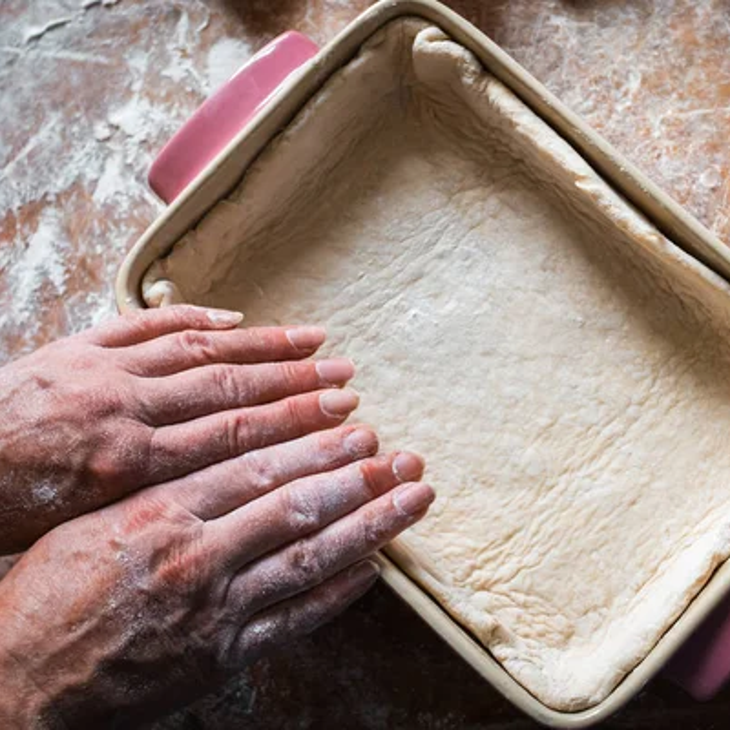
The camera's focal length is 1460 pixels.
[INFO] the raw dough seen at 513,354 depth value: 60.0 cm
